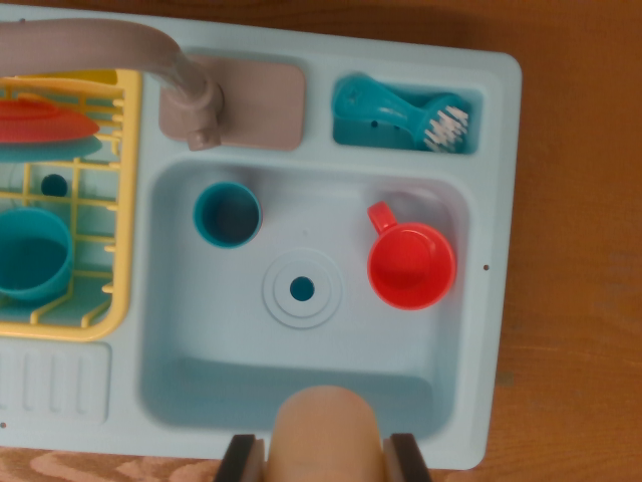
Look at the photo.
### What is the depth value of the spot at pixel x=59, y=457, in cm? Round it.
Estimated at 49 cm.

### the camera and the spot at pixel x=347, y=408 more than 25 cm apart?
no

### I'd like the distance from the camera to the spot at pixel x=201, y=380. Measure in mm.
It's 447 mm away.

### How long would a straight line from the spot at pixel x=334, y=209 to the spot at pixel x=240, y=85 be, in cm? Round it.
I get 12 cm.

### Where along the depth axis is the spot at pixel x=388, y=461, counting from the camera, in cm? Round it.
The spot at pixel x=388, y=461 sits about 14 cm away.

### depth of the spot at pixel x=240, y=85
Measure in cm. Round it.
Depth: 36 cm.

